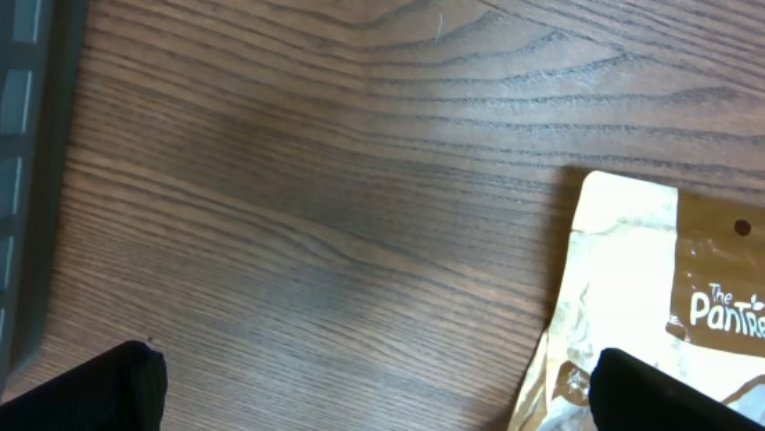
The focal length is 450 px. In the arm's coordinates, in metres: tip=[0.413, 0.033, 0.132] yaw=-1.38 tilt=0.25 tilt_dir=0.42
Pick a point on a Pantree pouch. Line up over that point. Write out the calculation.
Pantree pouch: pixel (683, 291)
Spot straight below the gripper: (388, 216)
Gap right in the picture: about 0.130 m
Gap up in the picture: about -0.022 m
Picture right, in the arm's axes = (cos(yaw), sin(yaw)) = (cos(-1.38), sin(-1.38)) = (0.190, -0.982)
Picture up, in the arm's axes = (-sin(yaw), cos(yaw)) = (0.982, 0.190)
Move = gap right * picture right + gap up * picture up = 0.130 * (0.190, -0.982) + (-0.022) * (0.982, 0.190) = (0.003, -0.132) m
Target = tip + move = (0.413, 0.033) + (0.003, -0.132) = (0.416, -0.099) m
Distance to move = sqrt(0.003^2 + (-0.132)^2) = 0.132 m
Lined up already (within 0.02 m)? 0.132 >= 0.02, so no
